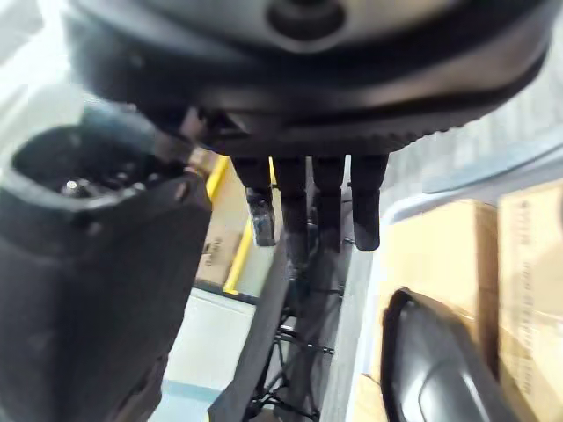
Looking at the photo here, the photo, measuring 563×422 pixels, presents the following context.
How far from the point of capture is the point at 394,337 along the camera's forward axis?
264 millimetres

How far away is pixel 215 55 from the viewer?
0.045 meters

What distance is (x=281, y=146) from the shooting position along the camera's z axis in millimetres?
66

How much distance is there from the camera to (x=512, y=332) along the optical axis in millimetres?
219

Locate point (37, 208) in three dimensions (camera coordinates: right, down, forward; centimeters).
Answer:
(-4.0, -0.1, 4.2)

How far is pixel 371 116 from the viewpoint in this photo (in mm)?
56

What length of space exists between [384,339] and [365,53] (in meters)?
0.293

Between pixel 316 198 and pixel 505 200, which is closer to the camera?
pixel 316 198

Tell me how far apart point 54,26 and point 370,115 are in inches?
2.31

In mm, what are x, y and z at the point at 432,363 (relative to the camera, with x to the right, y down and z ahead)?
(116, 119, 214)

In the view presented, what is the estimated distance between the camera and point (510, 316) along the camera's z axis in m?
0.223

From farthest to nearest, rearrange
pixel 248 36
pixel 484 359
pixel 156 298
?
pixel 484 359 → pixel 156 298 → pixel 248 36

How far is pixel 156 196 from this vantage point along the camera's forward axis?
0.183 feet

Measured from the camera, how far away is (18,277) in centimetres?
4.2

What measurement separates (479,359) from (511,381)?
5.6 centimetres

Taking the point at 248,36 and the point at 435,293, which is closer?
the point at 248,36

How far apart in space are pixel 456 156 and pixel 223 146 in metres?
0.344

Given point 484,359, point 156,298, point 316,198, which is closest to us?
point 156,298

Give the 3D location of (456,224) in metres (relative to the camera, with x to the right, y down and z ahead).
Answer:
(0.184, 0.009, 0.291)

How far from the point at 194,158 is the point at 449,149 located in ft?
1.174

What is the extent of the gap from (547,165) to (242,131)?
29.0 centimetres

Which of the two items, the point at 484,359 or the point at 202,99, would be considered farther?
the point at 484,359

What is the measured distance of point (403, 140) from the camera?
66 mm
